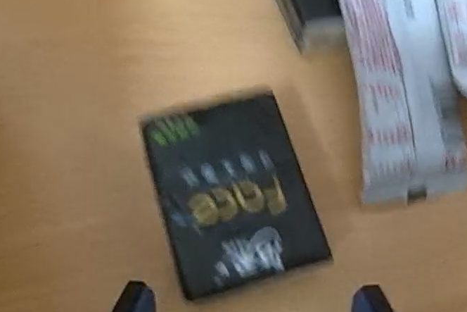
Query: Does a 2 cm opening suffice to grasp the black packet at (235,203) across its width?
Result: No.
Query: Please report the distance between the lens and the black packet at (235,203).
Result: 13.1 cm.
Query: What's the camera's distance to the desk at (59,31)?
Result: 16.4 cm.
